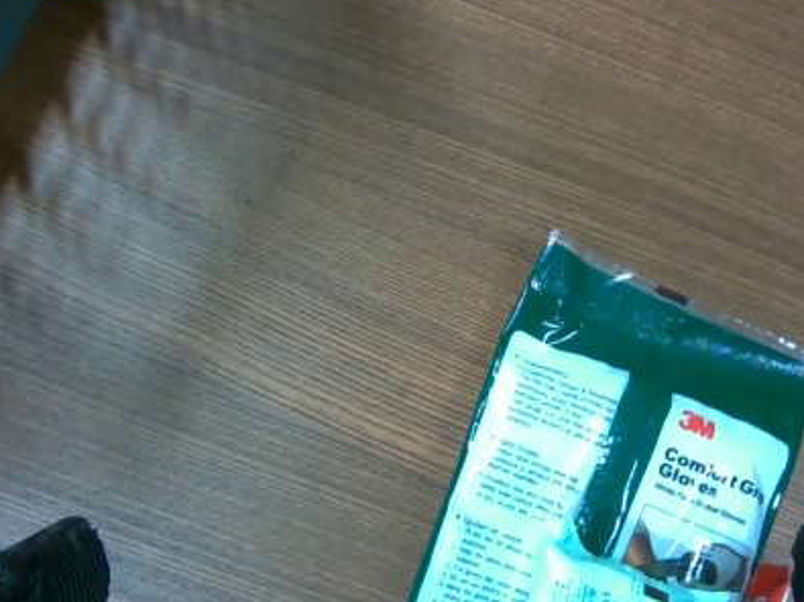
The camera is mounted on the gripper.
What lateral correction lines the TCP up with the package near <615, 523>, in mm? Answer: right: 66 mm
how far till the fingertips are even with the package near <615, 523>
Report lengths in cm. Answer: 13.1 cm
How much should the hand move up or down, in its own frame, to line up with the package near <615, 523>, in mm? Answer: down: 117 mm
